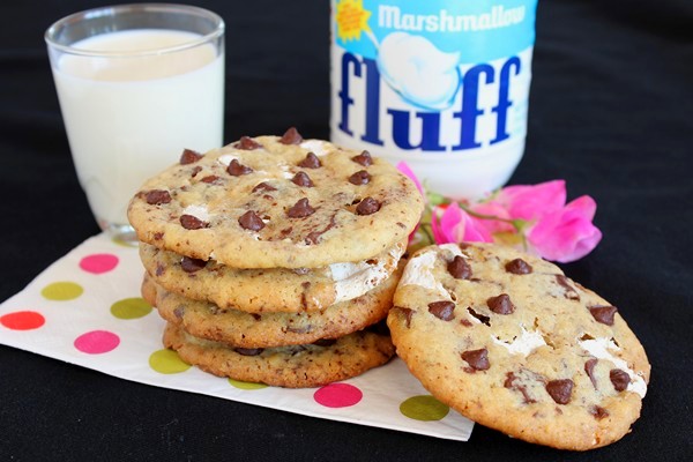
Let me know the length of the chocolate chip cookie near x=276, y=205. 9.2 centimetres
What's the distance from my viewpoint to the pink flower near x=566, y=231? 50.6 centimetres
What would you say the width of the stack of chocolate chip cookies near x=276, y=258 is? 8.0 centimetres
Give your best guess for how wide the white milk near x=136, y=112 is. 6.3 centimetres
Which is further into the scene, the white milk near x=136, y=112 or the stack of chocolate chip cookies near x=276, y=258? the white milk
